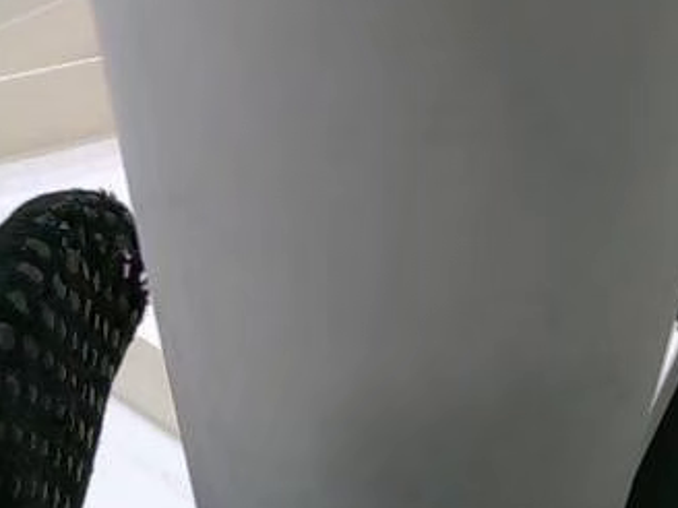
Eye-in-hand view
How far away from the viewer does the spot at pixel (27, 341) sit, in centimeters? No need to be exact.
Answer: 7 cm.
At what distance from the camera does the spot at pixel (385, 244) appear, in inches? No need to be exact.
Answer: 2 in.
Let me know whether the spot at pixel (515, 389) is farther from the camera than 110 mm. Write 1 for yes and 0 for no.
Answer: 0
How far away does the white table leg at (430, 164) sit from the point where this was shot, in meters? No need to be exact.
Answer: 0.05 m.
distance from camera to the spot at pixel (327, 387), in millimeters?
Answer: 63 mm.
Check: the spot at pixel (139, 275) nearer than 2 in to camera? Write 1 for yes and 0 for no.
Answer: 0
